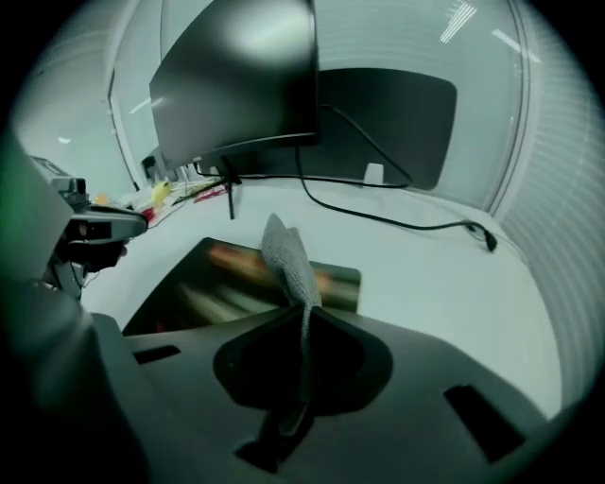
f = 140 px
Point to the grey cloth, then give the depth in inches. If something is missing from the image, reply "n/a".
column 287, row 254, 5 inches
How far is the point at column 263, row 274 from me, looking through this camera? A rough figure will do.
~6 inches
